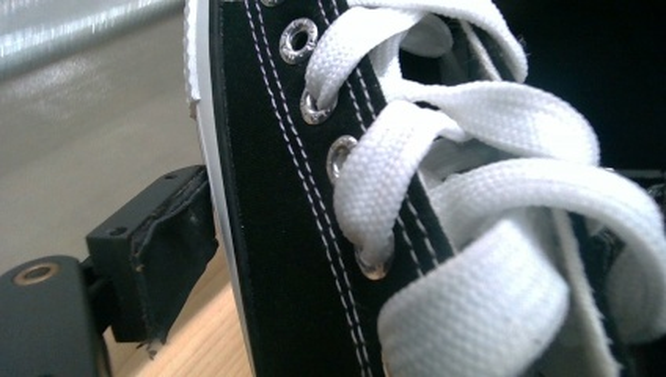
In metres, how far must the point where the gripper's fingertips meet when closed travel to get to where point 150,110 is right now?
0.279

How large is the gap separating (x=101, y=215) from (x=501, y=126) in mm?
293

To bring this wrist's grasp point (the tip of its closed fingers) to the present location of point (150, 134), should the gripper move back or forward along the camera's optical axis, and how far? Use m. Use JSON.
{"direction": "forward", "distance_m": 0.197}

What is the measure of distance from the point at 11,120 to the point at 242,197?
1.035 ft

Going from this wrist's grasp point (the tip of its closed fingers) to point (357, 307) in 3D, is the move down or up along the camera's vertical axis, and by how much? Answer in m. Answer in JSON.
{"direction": "down", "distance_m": 0.028}

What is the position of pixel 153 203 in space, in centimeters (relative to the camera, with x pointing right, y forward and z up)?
(-4.3, 8.1, -0.3)

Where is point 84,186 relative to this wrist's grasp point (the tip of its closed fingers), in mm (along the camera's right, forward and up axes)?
(-203, 162, -3)

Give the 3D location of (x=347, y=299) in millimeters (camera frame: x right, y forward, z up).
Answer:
(3, 68, -22)

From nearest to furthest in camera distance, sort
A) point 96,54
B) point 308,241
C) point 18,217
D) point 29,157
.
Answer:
point 308,241, point 18,217, point 29,157, point 96,54

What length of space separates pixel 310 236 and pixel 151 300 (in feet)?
0.121

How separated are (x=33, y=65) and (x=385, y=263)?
0.389 metres

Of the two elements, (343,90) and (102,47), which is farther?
(102,47)

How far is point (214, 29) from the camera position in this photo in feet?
0.275

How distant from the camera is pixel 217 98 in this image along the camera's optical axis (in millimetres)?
84

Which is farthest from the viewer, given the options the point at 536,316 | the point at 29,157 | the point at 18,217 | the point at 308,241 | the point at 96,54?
the point at 96,54

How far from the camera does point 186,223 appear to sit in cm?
8.3

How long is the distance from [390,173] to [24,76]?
379 millimetres

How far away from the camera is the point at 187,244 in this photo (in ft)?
0.273

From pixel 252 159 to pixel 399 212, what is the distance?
3.9 cm

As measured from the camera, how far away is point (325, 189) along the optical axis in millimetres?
71

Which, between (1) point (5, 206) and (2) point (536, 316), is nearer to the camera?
(2) point (536, 316)

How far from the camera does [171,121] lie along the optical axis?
0.316 m

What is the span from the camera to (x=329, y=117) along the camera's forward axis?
0.071 m

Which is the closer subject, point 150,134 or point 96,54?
point 150,134

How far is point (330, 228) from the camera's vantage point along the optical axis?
7.0cm

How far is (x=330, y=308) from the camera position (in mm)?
71

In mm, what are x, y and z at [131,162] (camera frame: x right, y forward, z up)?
(-172, 288, 22)
